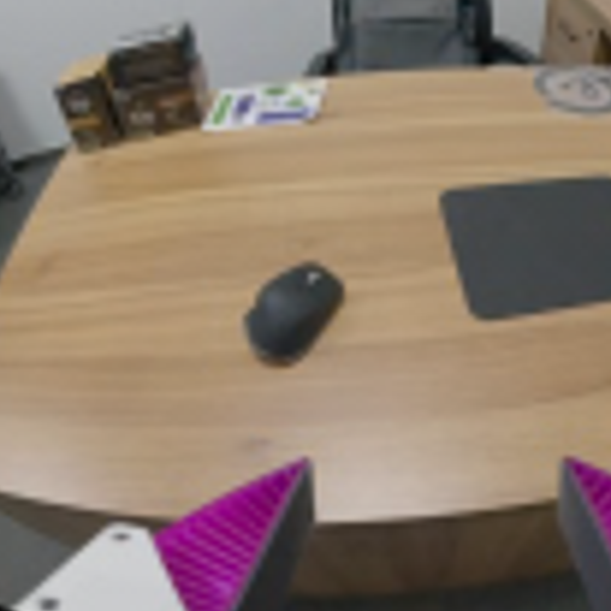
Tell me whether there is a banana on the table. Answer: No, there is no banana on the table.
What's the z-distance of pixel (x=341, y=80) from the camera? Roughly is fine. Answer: 868 millimeters
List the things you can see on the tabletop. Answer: Computer mouse, dark mouse pad, brown boxes, colorful printed sheet, round grey object
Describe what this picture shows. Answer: A gripper with magenta ribbed pads faces a wooden table holding a dark computer mouse, a dark mouse pad, some boxes and a printed sheet, with an office chair behind it.
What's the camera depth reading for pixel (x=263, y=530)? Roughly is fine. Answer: 126 millimeters
